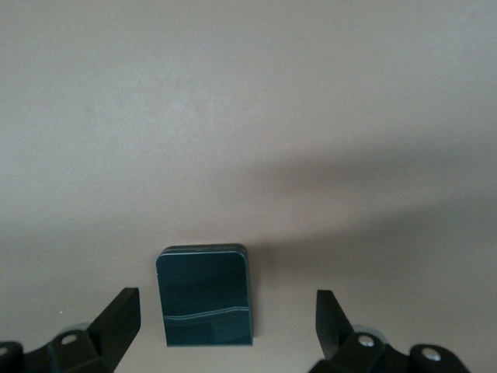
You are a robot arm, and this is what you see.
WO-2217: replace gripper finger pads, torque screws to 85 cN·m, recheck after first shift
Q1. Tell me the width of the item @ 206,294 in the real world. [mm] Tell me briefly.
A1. Approximately 72 millimeters.

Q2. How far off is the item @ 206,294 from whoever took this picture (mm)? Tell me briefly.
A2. 237 millimeters from the camera.

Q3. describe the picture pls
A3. A wrist or gripper camera view shows a shiny dark teal block-like item between two black gripper fingers, on a plain greyish surface with soft shadows.

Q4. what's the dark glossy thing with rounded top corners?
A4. It's a flat-faced, dark teal, roughly square object with a shiny surface, but I can't tell exactly what it is.

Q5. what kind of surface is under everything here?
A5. A plain, smooth greyish-beige surface

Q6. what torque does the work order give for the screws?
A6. The work order gives 85 cN·m.

